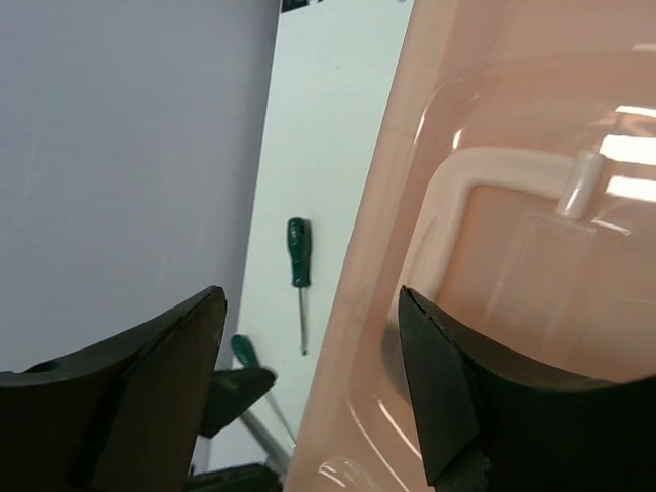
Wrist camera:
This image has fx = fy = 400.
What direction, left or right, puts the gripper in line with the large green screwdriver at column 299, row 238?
left
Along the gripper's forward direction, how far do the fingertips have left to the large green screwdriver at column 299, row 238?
28.6 cm
